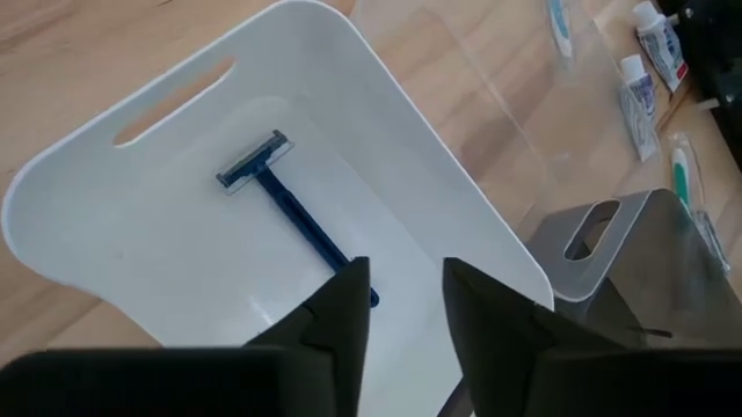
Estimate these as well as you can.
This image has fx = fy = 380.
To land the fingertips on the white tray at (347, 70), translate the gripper 2.3 centimetres left, 5.8 centimetres up and 8.7 centimetres forward.
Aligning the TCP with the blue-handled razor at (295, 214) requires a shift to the left.
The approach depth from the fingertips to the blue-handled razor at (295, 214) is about 9.9 centimetres.
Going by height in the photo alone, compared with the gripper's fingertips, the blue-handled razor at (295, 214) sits higher.
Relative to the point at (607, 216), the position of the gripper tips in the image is lower.
